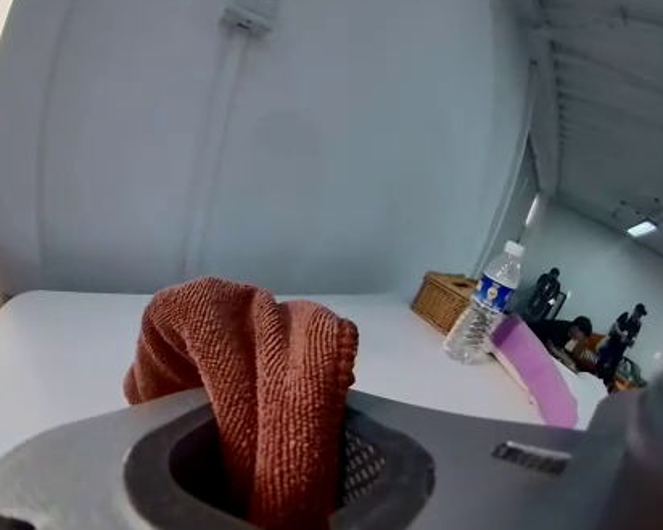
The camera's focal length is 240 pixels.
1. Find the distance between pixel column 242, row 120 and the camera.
Depth: 36.3 centimeters.
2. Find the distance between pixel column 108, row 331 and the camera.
Depth: 20.6 centimeters.
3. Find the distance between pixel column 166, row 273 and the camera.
Depth: 38.0 centimeters.
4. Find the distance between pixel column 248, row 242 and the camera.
Depth: 46.7 centimeters.
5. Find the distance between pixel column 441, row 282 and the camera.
Depth: 54.8 centimeters.
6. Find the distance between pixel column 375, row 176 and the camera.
Depth: 60.5 centimeters.
